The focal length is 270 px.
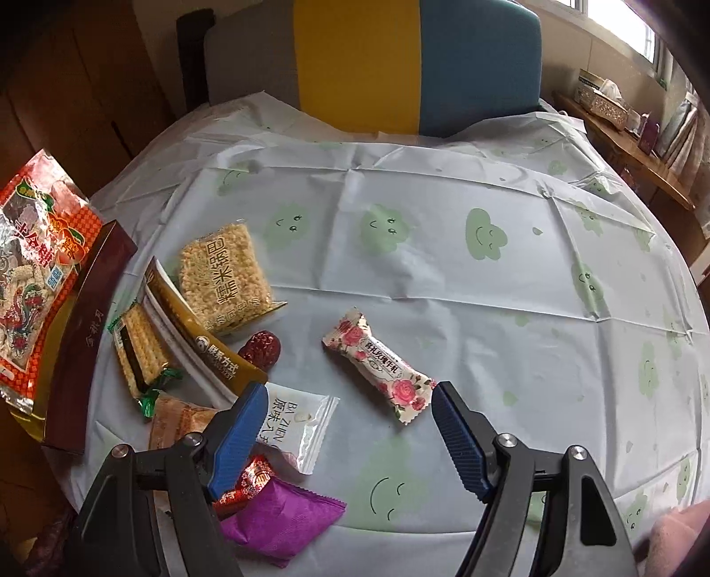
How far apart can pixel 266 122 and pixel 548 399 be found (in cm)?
76.2

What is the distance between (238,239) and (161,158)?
0.437 m

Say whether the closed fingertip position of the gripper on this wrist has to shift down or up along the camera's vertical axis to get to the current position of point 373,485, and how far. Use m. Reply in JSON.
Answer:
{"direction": "down", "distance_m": 0.069}

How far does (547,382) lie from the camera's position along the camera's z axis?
157 millimetres

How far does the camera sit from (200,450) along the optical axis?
0.212 ft

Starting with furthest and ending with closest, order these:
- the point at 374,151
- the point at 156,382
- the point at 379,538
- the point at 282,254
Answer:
the point at 374,151
the point at 282,254
the point at 156,382
the point at 379,538

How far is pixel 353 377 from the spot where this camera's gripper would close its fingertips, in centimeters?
4.7

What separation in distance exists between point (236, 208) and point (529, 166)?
1.892 feet

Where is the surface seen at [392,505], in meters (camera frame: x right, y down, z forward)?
(0.026, 0.118, 0.131)

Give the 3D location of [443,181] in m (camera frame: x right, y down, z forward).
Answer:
(0.105, -0.143, 0.268)

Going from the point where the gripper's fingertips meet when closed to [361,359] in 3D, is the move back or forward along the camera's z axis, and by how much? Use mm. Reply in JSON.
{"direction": "forward", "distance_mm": 40}

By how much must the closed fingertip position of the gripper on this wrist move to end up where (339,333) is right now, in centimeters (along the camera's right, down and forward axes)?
(-0.8, -2.0, 5.7)

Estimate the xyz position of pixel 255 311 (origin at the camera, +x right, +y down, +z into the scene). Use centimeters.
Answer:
(-6.8, 0.1, 19.0)

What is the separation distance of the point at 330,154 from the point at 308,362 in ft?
0.869

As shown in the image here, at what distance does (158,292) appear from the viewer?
0.589ft

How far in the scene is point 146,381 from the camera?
15.9 cm

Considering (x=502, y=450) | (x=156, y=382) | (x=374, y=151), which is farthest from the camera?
(x=374, y=151)

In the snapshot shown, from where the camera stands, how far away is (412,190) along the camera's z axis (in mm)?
262

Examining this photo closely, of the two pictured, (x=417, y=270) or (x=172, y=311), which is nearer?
(x=172, y=311)

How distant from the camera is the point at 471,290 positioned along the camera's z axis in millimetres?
201

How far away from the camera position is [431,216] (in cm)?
24.2

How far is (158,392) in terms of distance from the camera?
161mm

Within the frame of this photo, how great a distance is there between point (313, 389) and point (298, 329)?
46 mm

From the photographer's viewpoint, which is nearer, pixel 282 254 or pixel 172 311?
pixel 172 311

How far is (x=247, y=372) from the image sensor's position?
0.146m
